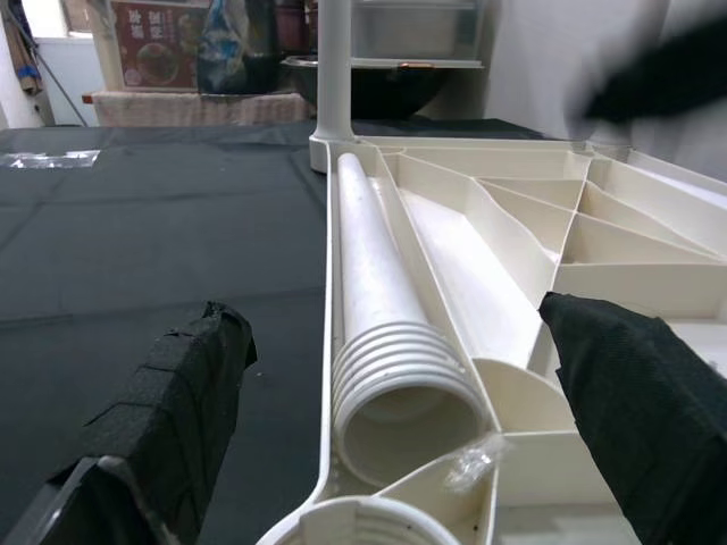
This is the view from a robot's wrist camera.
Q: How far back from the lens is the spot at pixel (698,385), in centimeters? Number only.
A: 6.4
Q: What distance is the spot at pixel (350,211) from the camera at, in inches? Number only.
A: 12.6
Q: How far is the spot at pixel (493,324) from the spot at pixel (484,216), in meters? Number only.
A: 0.132
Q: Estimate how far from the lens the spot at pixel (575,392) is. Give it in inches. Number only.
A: 3.6
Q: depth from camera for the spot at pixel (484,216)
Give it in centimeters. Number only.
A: 35.6
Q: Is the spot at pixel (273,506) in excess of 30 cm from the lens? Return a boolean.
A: False
